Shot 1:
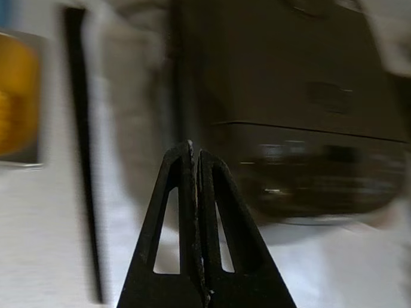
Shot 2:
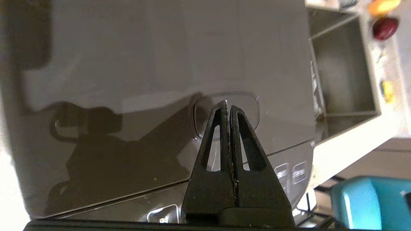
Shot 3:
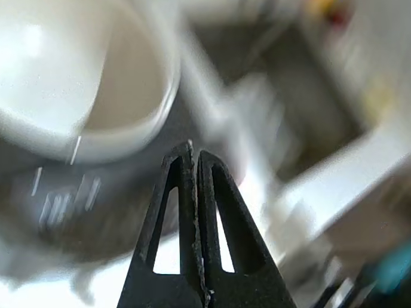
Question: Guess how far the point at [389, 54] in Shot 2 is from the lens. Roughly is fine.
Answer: Approximately 83 centimetres.

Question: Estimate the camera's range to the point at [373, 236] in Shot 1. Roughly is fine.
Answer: The camera is 67 centimetres from the point at [373, 236] in Shot 1.

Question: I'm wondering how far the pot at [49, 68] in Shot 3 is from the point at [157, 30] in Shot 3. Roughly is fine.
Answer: About 15 centimetres.

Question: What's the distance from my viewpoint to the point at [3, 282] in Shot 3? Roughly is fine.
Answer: Looks like 38 centimetres.

